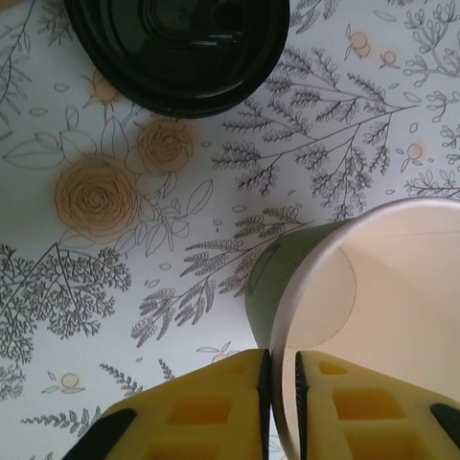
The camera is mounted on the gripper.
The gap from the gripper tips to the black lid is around 14.3 centimeters.
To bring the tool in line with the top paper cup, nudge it right.
